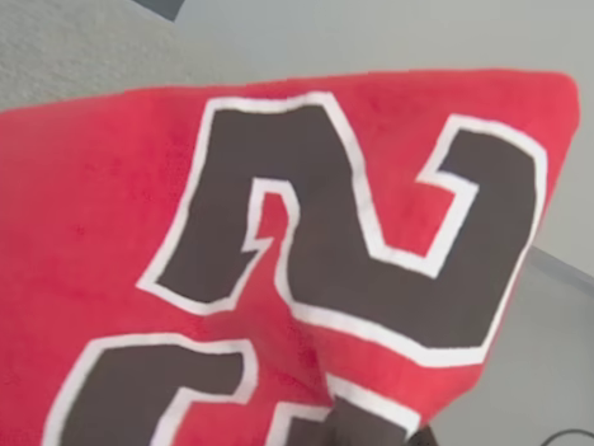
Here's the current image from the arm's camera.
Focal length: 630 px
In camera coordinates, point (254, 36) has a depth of 26 in.
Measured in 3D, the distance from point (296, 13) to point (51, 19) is 14 in.
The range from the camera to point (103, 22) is 13 in.
